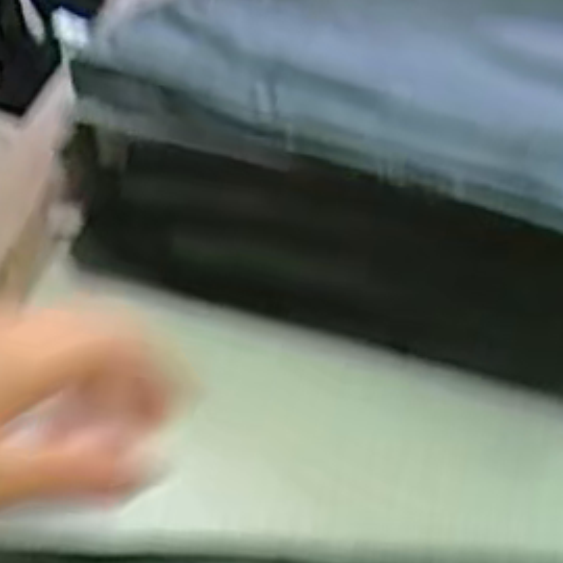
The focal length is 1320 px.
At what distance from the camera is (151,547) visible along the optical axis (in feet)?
1.417

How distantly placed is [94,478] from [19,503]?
23 mm

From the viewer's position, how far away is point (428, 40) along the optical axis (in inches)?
27.17

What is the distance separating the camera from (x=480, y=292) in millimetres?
528

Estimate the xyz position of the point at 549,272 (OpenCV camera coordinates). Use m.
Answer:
(0.105, -0.004, 0.519)

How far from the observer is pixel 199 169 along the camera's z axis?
0.547 meters

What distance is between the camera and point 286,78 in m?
0.639

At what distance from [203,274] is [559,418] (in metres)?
0.155

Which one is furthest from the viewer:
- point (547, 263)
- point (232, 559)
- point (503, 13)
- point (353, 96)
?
point (503, 13)

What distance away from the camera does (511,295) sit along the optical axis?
20.67 inches

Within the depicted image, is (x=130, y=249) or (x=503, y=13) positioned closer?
(x=130, y=249)

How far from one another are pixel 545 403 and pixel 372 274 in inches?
3.37

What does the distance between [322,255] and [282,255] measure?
1.7 centimetres

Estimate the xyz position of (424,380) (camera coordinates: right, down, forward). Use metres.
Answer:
(0.057, 0.039, 0.532)

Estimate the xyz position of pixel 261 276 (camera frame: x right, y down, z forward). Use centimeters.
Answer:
(-0.8, -0.2, 54.5)

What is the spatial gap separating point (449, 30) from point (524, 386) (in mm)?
241

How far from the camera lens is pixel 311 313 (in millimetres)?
544

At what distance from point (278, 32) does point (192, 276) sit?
16.3cm

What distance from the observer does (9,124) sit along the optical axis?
49.60 inches

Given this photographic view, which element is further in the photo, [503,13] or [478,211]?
[503,13]

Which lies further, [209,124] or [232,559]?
[209,124]

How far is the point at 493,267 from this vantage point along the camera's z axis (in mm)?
524

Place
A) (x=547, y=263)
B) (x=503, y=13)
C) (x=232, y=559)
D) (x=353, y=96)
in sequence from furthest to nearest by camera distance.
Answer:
1. (x=503, y=13)
2. (x=353, y=96)
3. (x=547, y=263)
4. (x=232, y=559)
